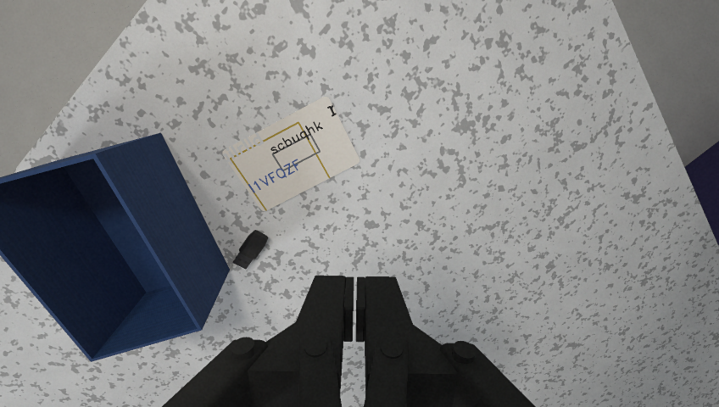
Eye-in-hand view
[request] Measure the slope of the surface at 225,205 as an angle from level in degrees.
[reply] ~0 deg
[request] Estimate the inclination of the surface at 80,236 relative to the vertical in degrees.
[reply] ~0 deg
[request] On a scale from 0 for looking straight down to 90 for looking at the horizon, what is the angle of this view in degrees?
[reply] ~23 deg
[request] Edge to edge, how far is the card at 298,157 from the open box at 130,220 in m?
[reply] ~0.033 m
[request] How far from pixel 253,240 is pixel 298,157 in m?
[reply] ~0.075 m
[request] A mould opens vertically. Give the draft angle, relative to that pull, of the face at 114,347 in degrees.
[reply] ~0 deg
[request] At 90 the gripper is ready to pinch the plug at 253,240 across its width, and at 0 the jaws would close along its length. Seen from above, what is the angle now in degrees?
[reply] ~54 deg
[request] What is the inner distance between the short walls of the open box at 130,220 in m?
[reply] ~0.112 m
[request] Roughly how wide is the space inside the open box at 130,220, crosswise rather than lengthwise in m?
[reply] ~0.067 m
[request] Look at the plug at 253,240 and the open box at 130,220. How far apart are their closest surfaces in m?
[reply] ~0.007 m
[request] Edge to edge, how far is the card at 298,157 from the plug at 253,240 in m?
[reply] ~0.017 m
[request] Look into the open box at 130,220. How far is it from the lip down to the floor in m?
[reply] ~0.065 m
